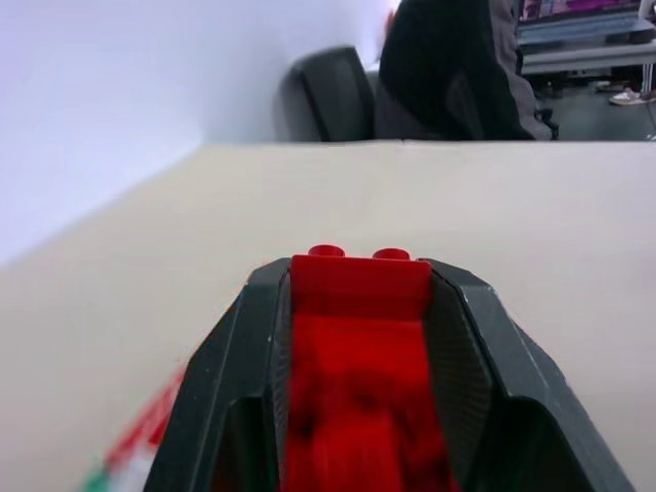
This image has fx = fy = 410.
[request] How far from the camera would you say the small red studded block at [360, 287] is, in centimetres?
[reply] 9 centimetres.
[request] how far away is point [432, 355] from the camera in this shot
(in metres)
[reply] I'd say 0.09 metres.
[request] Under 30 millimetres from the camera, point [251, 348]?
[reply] No.
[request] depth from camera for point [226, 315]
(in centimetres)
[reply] 7 centimetres, roughly.
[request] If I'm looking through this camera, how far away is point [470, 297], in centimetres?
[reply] 8 centimetres or so.
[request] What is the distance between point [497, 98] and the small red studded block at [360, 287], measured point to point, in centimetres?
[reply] Estimated: 87 centimetres.
